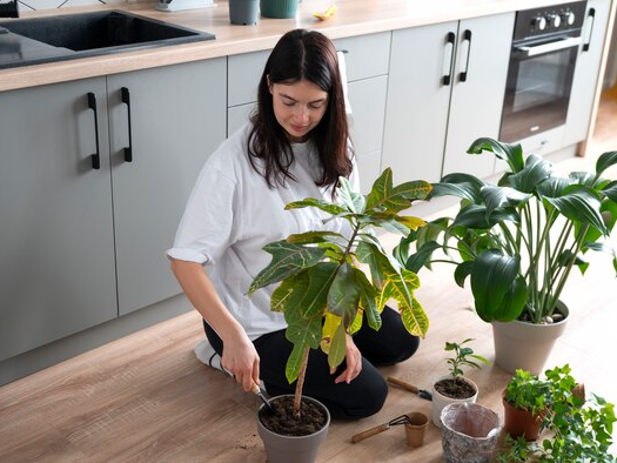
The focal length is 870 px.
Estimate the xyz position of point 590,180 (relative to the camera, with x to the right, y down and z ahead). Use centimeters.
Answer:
(74, -13, 230)

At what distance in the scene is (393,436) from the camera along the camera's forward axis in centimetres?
221

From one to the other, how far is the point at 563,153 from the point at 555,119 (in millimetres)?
346

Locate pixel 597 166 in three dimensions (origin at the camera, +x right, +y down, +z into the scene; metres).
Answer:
(0.77, -0.17, 2.32)

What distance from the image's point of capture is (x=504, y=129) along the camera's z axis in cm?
379

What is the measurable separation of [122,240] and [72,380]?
1.35ft

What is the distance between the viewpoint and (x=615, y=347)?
2698mm

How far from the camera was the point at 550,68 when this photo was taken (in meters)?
3.89

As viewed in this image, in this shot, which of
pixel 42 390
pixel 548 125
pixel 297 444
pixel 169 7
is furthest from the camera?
pixel 548 125

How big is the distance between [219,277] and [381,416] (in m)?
0.56

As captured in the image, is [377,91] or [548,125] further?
[548,125]

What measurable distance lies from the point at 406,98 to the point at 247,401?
1.44m

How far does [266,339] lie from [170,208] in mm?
572

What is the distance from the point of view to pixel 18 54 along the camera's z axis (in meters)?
2.18

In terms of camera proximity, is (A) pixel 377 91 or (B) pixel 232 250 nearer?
(B) pixel 232 250

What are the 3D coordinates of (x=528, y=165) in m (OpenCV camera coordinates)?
(0.59, -0.18, 2.36)

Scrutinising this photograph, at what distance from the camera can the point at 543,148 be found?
410cm

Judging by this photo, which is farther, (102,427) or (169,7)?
(169,7)

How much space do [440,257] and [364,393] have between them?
42.4 inches

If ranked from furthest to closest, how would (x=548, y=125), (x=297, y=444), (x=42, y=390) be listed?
(x=548, y=125) → (x=42, y=390) → (x=297, y=444)

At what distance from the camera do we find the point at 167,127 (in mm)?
2456

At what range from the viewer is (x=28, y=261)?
2252 millimetres

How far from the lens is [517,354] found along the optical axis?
2.46 metres
